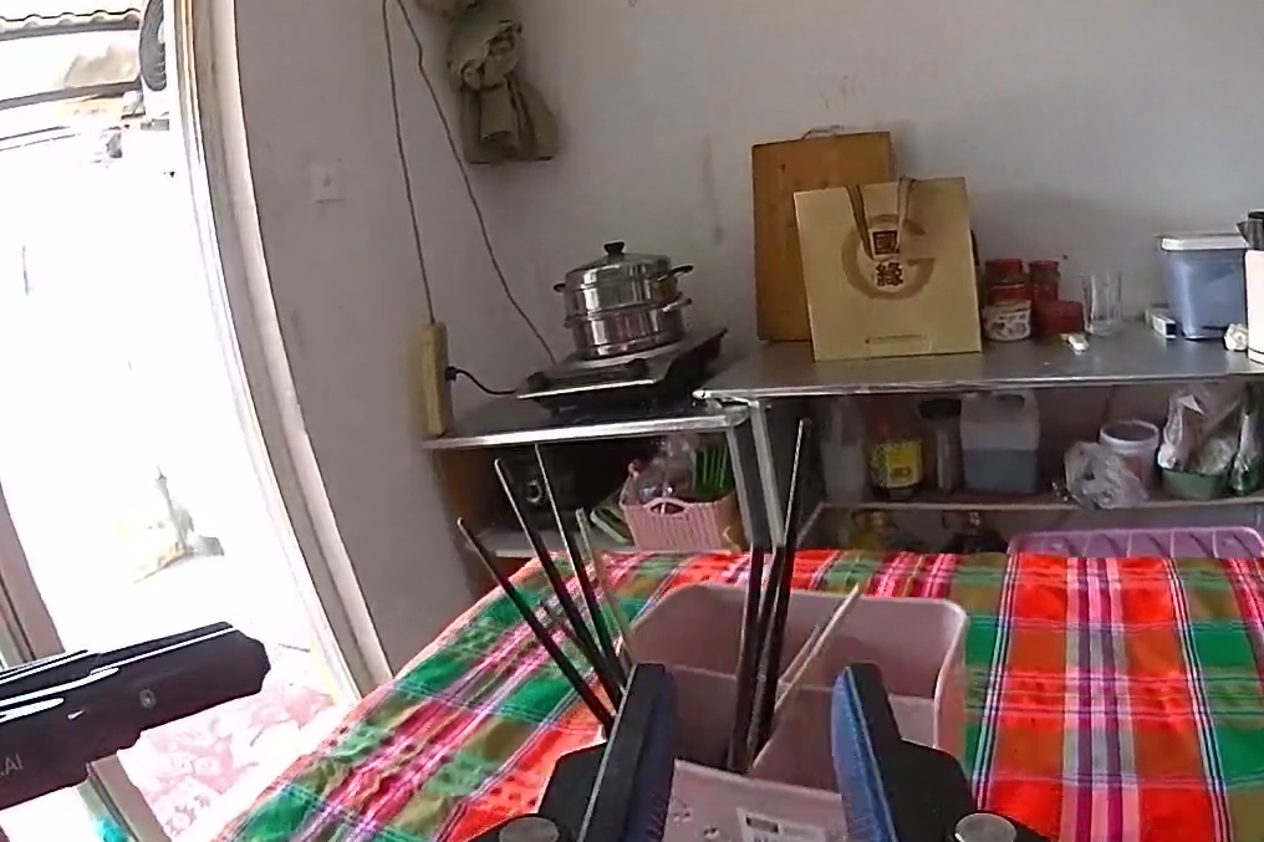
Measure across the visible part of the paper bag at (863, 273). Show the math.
Real span ≈ 30.6 cm
Edges: (804, 280), (973, 261)
Span in the image = √((973 - 804)² + (280 - 261)²) = 170 px
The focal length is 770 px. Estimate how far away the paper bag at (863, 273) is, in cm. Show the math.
Distance = focal length · real span / span in the image = 770 · 30.6 / 170 = 138.6 cm
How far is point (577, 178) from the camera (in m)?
1.713
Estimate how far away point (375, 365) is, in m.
1.403
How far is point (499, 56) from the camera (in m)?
1.530
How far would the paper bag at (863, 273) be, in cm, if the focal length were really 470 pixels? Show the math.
Distance = focal length · real span / span in the image = 470 · 30.6 / 170 = 84.6 cm
